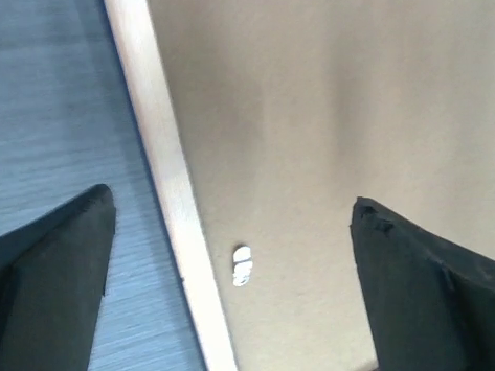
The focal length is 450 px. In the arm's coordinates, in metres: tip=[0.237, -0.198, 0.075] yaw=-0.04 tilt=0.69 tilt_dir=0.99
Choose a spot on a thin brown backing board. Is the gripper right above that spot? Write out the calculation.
Thin brown backing board: at (390, 31)
Spot straight below the gripper: (183, 152)
Error right in the image ≈ 0.109 m
Error up in the image ≈ 0.051 m
Image right, in the arm's axes = (cos(yaw), sin(yaw)) = (cos(-0.04), sin(-0.04)) = (0.999, -0.040)
Image up, in the arm's axes = (-sin(yaw), cos(yaw)) = (0.040, 0.999)
Move = error right * image right + error up * image up = 0.109 * (0.999, -0.040) + 0.051 * (0.040, 0.999) = (0.111, 0.047) m
New position = tip + move = (0.237, -0.198) + (0.111, 0.047) = (0.348, -0.151) m
Distance to move = sqrt(0.111^2 + 0.047^2) = 0.121 m
Lined up (within 0.02 m)? 0.121 >= 0.02, so no
